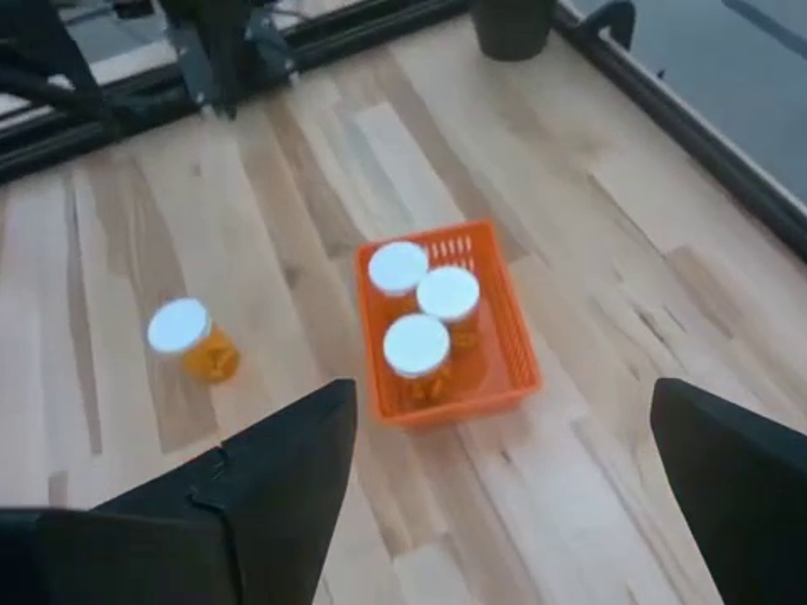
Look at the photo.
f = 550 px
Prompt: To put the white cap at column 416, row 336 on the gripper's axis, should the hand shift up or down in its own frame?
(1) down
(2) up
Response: (1)

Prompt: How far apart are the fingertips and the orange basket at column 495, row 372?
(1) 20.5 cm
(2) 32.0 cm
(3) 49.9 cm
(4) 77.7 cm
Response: (2)

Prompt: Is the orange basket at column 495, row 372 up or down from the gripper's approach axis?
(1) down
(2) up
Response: (1)

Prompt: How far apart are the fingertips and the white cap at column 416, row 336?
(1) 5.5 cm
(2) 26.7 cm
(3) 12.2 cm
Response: (2)

